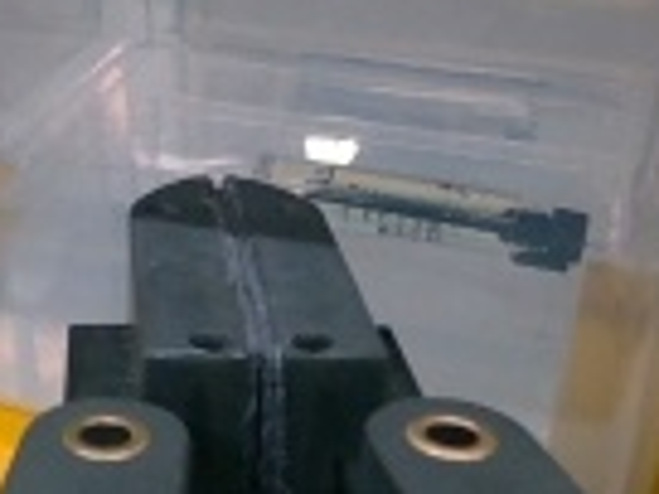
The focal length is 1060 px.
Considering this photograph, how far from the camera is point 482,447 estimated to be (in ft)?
0.254

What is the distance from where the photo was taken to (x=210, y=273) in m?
0.097

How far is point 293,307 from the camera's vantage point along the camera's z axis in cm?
9.2

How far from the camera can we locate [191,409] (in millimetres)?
84

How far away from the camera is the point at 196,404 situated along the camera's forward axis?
84 millimetres

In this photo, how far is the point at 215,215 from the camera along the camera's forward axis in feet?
0.390

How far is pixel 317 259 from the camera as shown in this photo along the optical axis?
0.103m

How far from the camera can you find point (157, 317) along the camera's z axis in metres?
0.088
